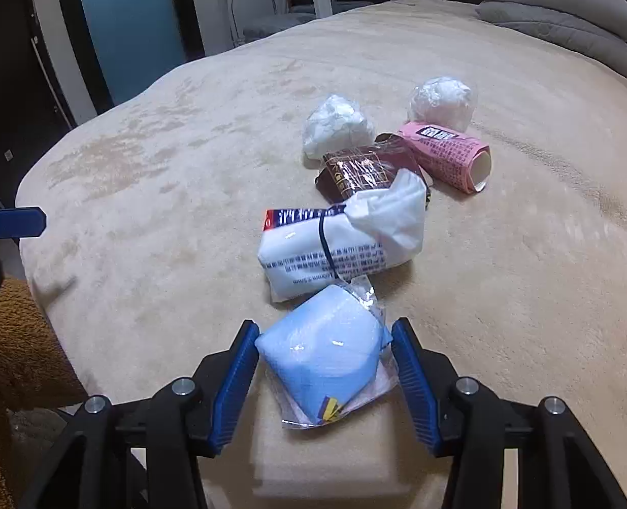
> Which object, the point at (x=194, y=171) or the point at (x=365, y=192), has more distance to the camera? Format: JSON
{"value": "point at (x=194, y=171)"}
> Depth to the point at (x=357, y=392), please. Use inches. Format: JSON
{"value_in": 4.1}
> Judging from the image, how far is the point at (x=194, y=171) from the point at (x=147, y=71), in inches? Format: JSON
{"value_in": 60.2}
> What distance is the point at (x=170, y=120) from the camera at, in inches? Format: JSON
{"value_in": 12.0}
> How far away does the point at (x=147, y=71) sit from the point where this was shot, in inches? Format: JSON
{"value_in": 48.5}
